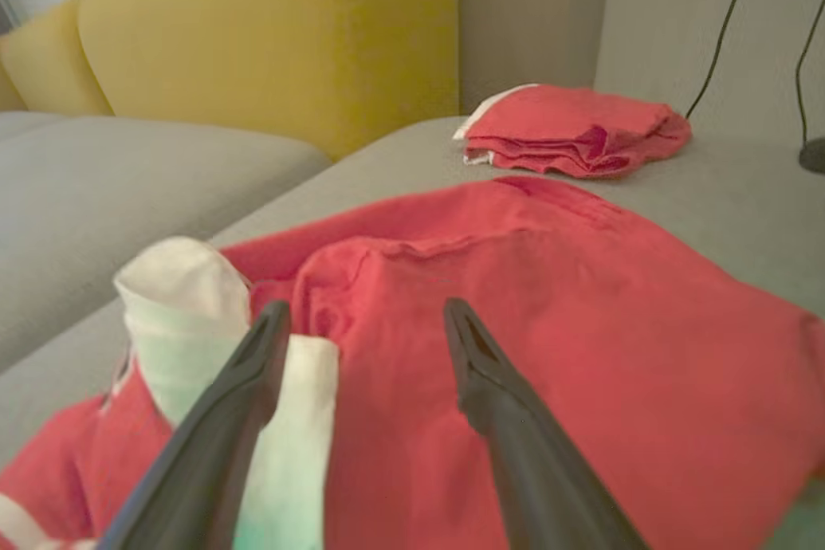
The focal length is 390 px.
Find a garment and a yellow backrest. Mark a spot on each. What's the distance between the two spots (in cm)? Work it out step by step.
Garment: at (579, 132), depth ≈ 29.7 cm
Yellow backrest: at (45, 62), depth ≈ 135.4 cm
Offset in the image plane ≈ 149.3 cm
Depth offset = 135.4 − 29.7 = 105.7 cm
Total distance = √(offset in the image plane² + depth offset²) = √(149.3² + 105.7²) = 182.9 cm
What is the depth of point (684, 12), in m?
0.688
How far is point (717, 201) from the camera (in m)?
0.265
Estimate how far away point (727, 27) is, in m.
0.665
